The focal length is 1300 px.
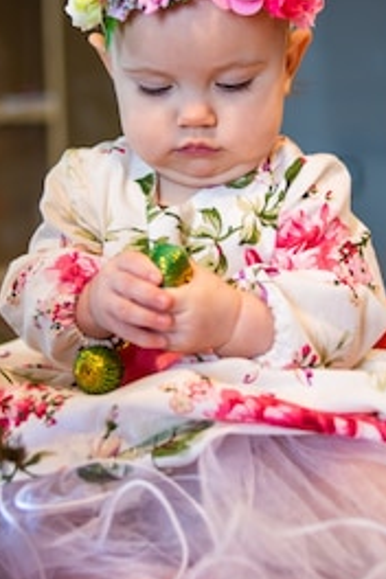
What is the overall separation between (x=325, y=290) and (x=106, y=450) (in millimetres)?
236

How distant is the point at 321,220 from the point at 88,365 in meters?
0.25

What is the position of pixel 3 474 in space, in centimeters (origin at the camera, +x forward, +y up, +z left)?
(99, -14, 14)

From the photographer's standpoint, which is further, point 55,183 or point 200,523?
point 55,183

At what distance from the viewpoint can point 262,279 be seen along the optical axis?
1.13 metres

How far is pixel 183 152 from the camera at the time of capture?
1.18 metres

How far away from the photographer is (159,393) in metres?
1.04

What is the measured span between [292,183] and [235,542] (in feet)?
1.25

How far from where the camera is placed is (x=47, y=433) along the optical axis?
1.07 metres

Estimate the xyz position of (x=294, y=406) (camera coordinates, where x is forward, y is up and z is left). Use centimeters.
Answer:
(101, -9, -8)

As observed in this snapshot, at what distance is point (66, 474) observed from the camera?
1027mm

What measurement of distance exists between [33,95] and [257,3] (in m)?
2.71

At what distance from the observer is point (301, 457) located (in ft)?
3.39

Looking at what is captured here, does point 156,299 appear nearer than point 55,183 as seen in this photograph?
Yes

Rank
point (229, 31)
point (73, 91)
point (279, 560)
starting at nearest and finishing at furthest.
point (279, 560)
point (229, 31)
point (73, 91)

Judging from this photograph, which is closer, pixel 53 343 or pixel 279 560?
pixel 279 560

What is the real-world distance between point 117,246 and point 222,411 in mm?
244

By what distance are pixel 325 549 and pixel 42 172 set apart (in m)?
2.95

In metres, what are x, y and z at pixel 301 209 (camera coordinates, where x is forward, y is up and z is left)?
(1.18, 0.07, -0.10)

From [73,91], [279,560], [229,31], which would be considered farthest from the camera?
[73,91]

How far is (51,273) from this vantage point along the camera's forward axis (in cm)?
117

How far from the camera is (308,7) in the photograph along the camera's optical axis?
3.83 ft

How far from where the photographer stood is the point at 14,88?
3.81 meters
